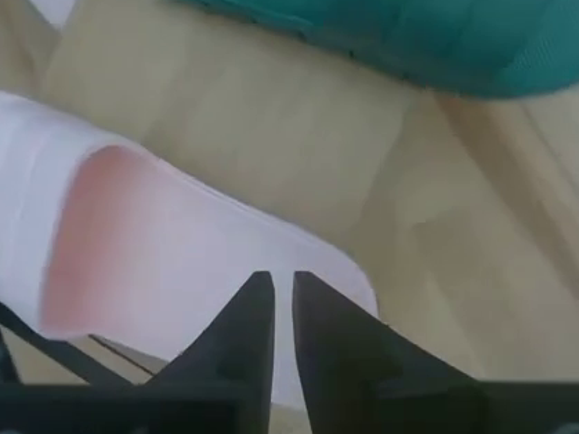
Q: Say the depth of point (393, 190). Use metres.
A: Depth: 0.362 metres.
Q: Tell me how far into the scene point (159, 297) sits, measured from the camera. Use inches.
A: About 8.1 inches from the camera.
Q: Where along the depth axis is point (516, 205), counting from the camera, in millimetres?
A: Approximately 349 millimetres.
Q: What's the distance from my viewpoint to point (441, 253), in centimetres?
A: The camera is 35.6 centimetres from point (441, 253).
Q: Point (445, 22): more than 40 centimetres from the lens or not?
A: no
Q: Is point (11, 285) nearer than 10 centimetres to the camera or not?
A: no
